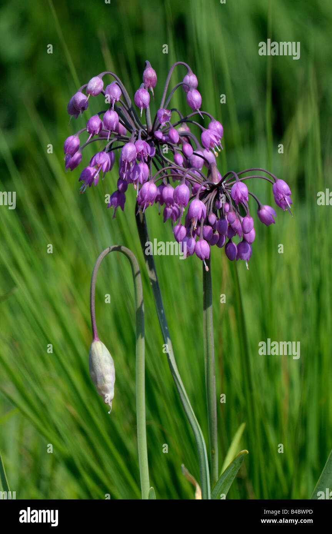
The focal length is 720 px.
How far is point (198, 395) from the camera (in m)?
0.43
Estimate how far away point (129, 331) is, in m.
0.47
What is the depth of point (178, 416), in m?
0.42
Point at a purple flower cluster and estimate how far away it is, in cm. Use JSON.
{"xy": [171, 165], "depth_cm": 30.5}
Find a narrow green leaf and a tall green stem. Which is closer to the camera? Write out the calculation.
Narrow green leaf: at (233, 447), depth ~ 35.2 cm
Tall green stem: at (171, 360), depth ~ 30.4 cm
Compare the depths: 30.4 < 35.2
Closer: tall green stem
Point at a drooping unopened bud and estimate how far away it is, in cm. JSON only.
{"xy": [102, 371], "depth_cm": 29.4}
